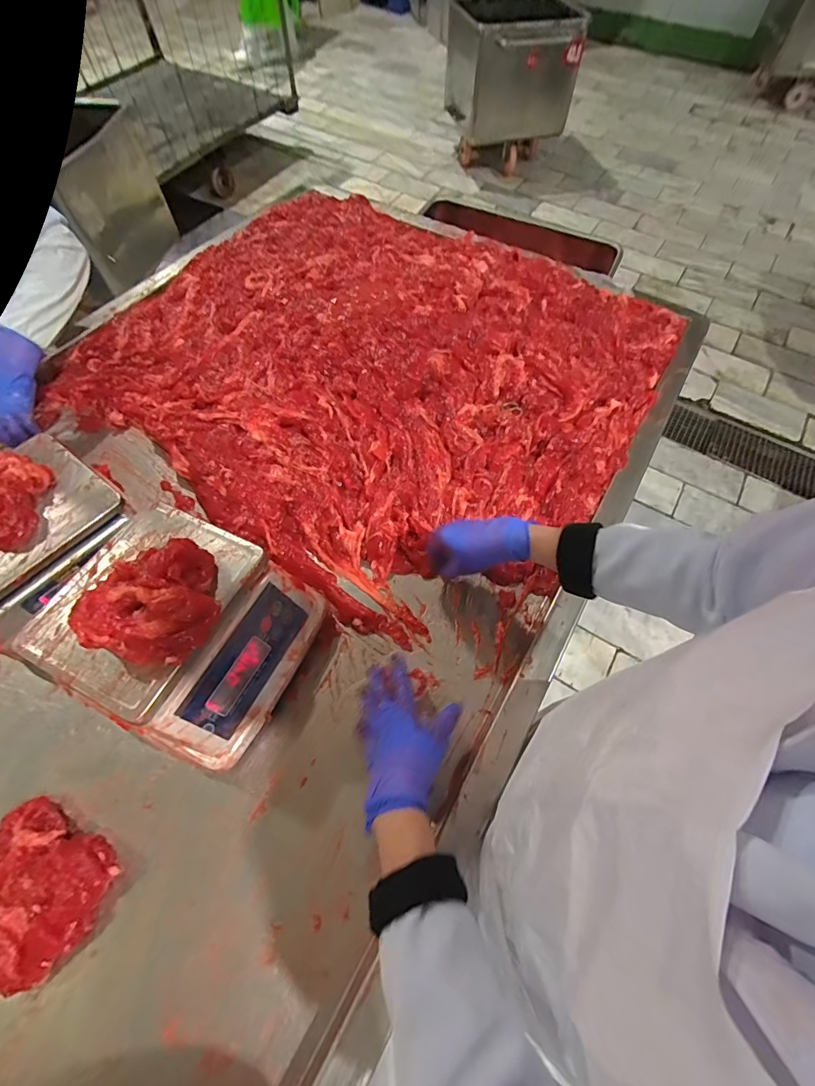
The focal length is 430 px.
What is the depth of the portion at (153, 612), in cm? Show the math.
Edges: (70, 611), (220, 611)
Physical span ≈ 14.8 cm
Apparent span = 220 - 70 = 150 px
Distance = focal length · physical span / apparent span = 430 · 14.8 / 150 = 42.4 cm
